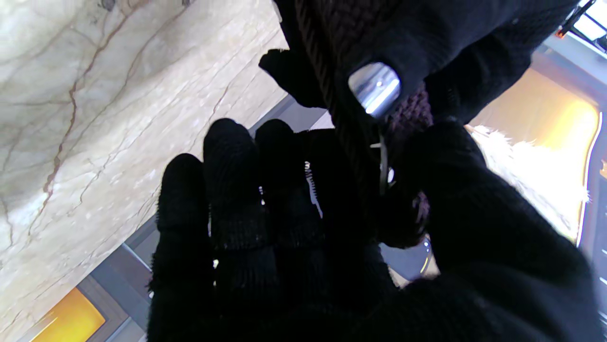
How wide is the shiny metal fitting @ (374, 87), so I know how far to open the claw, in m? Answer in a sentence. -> The span of the shiny metal fitting @ (374, 87) from edge to edge is 0.013m.
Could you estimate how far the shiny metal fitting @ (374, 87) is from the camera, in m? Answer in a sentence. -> Looking through the camera, the shiny metal fitting @ (374, 87) is about 0.077m away.
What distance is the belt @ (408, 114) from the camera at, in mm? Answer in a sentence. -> The distance between the lens and the belt @ (408, 114) is 89mm.
